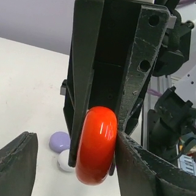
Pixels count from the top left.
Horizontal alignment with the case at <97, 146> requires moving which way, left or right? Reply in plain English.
From what I can see, right.
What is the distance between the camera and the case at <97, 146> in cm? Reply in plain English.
Roughly 13 cm from the viewpoint.
